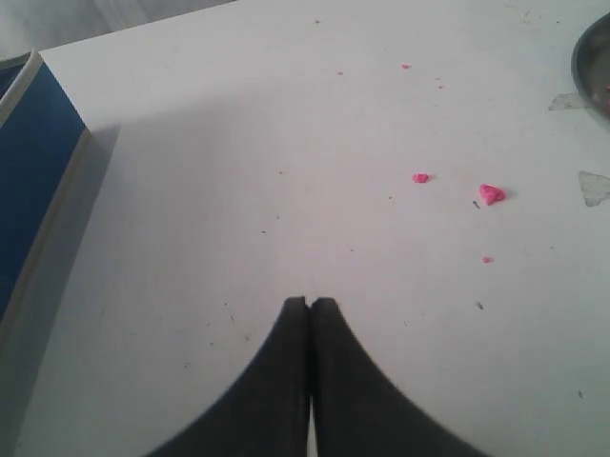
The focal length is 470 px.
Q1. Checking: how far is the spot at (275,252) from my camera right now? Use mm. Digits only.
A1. 312

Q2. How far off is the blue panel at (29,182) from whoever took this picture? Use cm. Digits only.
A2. 38.5

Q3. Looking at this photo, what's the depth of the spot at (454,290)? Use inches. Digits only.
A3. 10.4

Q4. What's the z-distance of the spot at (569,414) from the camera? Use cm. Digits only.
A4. 20.9

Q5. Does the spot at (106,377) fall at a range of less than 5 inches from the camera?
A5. No

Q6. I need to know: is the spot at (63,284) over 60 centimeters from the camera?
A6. No

